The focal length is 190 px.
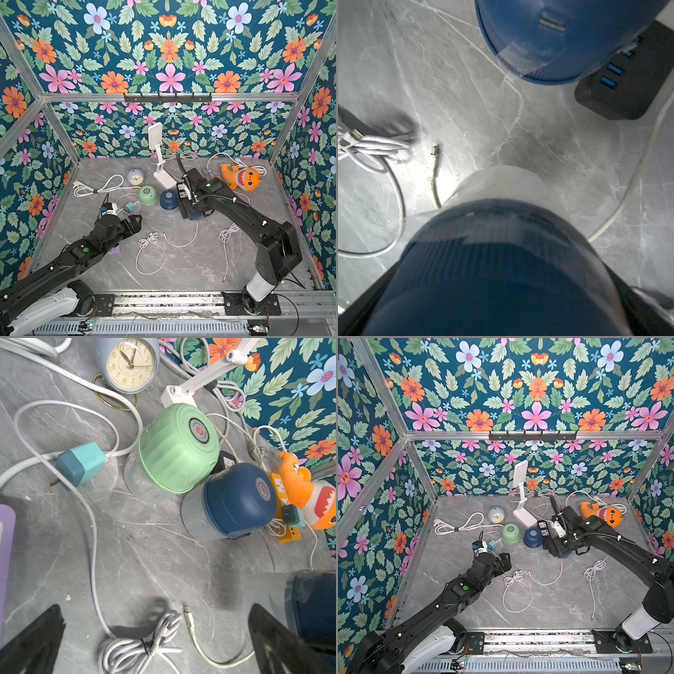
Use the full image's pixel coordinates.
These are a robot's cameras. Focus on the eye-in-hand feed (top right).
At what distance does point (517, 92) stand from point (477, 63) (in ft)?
0.144

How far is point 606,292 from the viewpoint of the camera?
0.072 m

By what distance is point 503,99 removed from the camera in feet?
0.580

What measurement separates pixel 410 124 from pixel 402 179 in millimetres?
57

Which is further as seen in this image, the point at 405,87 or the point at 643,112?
the point at 405,87

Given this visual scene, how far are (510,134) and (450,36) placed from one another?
9.9 cm

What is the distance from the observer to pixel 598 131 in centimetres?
18.5

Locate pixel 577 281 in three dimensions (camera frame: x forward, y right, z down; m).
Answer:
(0.066, 0.024, 0.036)

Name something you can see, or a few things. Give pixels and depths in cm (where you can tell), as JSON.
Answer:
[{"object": "black USB hub", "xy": [637, 72], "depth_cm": 14.5}, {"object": "dark navy cordless meat grinder", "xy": [500, 262]}]

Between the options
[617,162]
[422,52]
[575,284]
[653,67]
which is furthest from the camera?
[617,162]

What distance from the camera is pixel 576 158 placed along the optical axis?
19.1cm

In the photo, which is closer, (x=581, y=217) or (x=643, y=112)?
(x=643, y=112)

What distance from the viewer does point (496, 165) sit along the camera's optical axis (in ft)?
0.627

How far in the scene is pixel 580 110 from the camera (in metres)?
0.180

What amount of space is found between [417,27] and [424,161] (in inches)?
4.52

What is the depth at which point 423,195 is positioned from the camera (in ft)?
0.649

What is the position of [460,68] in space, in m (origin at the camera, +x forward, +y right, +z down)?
(0.170, -0.042, -0.086)

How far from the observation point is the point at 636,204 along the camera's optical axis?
8.00 inches
